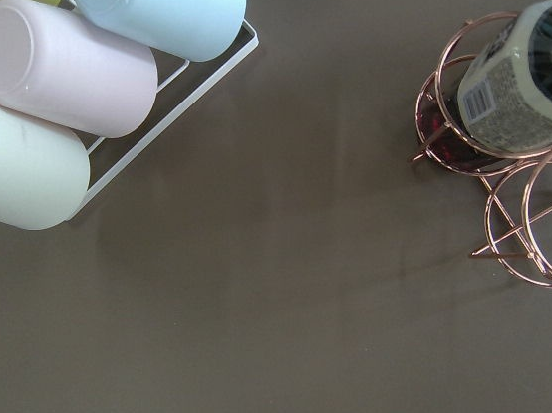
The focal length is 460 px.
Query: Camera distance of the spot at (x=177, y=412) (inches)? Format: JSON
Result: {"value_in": 14.6}
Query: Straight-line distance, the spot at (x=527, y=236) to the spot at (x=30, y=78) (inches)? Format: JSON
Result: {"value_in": 11.2}
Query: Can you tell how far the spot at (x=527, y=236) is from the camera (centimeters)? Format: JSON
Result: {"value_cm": 26.2}
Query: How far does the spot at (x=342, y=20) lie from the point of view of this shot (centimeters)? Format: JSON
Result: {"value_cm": 39.8}
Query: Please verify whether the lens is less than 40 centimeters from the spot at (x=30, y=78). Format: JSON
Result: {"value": true}
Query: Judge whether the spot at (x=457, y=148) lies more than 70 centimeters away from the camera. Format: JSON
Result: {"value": false}
